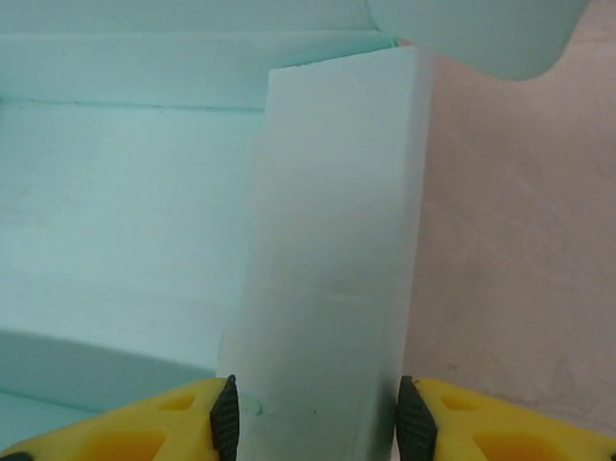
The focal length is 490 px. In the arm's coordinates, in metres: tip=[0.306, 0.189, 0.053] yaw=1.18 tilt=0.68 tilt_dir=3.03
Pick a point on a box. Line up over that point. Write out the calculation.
Box: at (105, 224)
Where the gripper would land: (321, 402)
Gap right in the image ≈ -0.081 m
Gap up in the image ≈ 0.046 m
Image right, in the arm's axes = (cos(yaw), sin(yaw)) = (cos(1.18), sin(1.18)) = (0.381, 0.925)
Image up, in the arm's axes = (-sin(yaw), cos(yaw)) = (-0.925, 0.381)
Move = gap right × image right + gap up × image up = -0.081 × (0.381, 0.925) + 0.046 × (-0.925, 0.381) = (-0.073, -0.057) m
Goal = tip + move = (0.306, 0.189) + (-0.073, -0.057) = (0.233, 0.132) m
Distance to move = √((-0.073)² + (-0.057)²) = 0.093 m
Lined up to begin with (within 0.02 m)? 0.093 ≥ 0.02, so no
